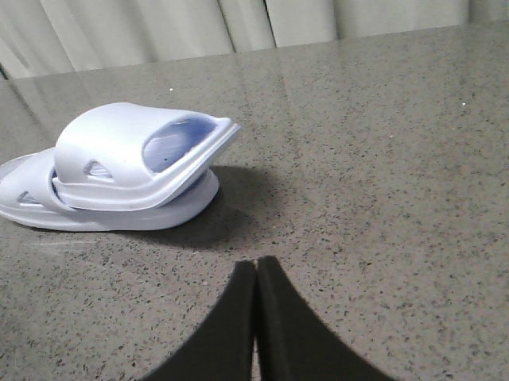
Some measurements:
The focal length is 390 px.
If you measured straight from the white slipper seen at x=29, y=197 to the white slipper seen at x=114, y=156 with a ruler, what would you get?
0.14 meters.
